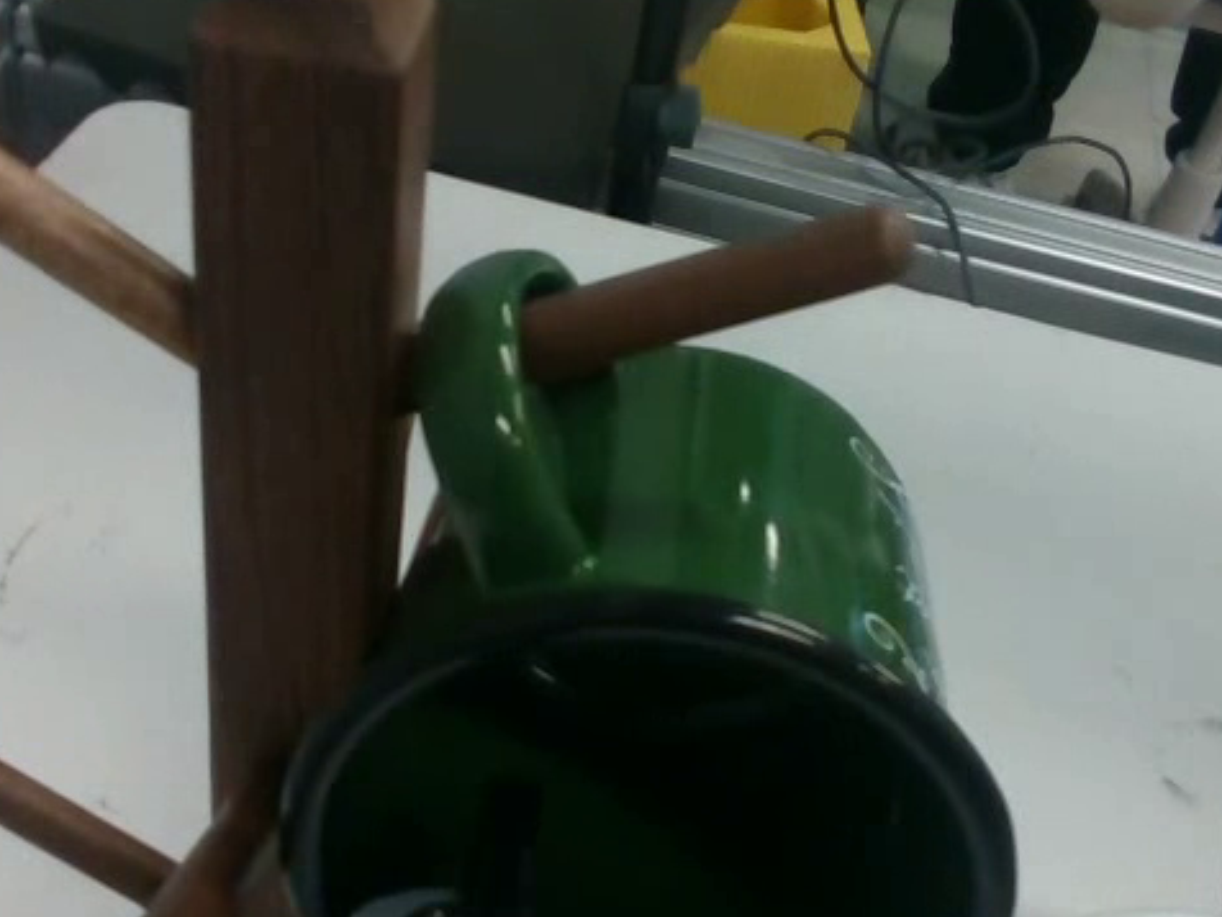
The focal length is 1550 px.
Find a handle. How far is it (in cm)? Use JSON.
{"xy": [491, 435], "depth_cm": 15.9}
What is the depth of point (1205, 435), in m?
0.699
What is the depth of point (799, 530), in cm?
17.8
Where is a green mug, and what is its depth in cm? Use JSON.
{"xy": [661, 625], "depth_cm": 15.9}
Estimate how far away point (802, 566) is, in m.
0.172
